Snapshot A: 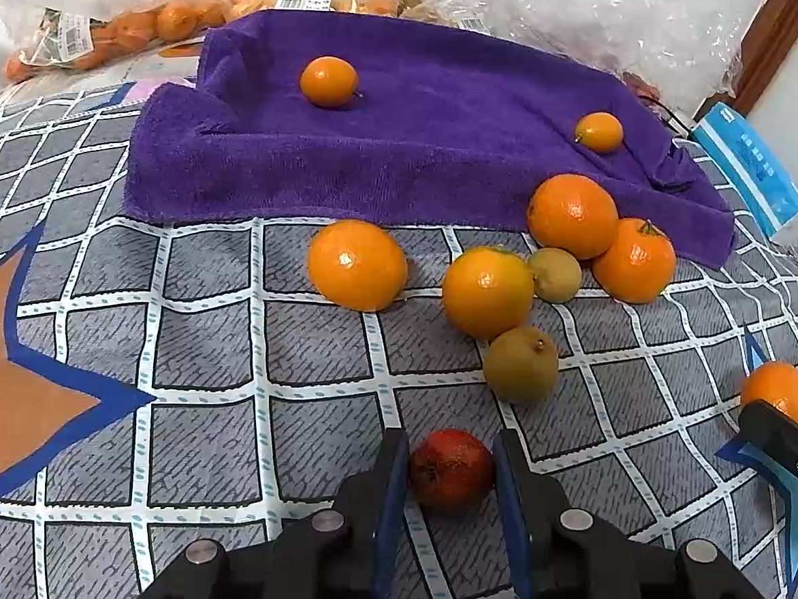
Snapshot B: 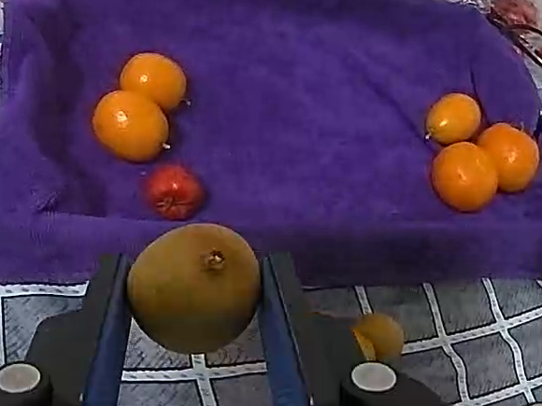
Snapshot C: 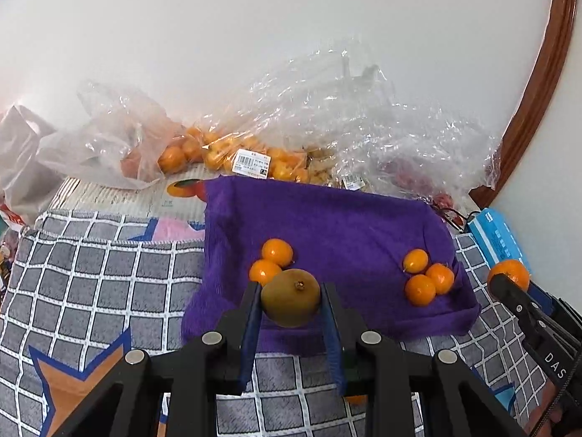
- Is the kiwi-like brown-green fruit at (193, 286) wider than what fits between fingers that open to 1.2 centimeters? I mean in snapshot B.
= yes
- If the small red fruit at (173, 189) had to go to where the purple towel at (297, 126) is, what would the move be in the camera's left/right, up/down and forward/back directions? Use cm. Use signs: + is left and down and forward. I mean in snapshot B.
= [-6.8, -2.8, +7.2]
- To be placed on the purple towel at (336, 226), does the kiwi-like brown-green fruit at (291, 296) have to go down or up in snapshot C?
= up
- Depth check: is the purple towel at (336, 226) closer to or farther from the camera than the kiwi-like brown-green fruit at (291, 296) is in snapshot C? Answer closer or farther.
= farther
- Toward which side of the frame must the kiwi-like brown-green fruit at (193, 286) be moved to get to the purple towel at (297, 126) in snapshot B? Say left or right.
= right
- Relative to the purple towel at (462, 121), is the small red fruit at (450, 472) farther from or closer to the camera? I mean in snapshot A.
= closer
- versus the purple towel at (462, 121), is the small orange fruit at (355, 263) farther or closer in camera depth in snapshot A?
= closer
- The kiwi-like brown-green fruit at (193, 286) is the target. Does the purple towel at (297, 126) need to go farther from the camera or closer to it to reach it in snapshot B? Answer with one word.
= closer
